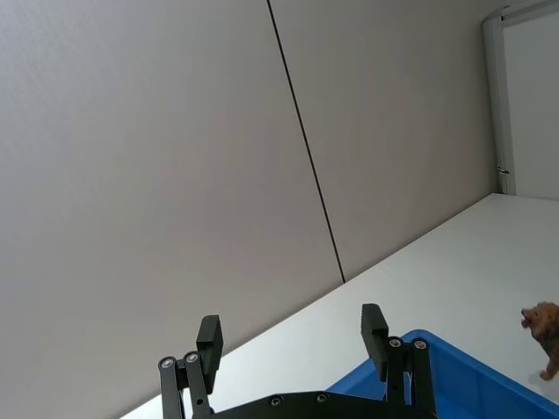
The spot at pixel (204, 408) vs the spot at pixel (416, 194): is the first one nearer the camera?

yep

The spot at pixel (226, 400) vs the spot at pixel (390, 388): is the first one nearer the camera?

nope

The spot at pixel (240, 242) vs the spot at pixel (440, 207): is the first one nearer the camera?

yep

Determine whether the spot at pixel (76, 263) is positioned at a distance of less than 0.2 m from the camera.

nope

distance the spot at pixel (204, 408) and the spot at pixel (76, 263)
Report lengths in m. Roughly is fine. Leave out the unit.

0.35

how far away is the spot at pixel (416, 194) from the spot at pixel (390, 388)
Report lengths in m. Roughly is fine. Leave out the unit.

0.57

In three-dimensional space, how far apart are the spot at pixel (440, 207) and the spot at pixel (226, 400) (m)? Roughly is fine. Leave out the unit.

0.54

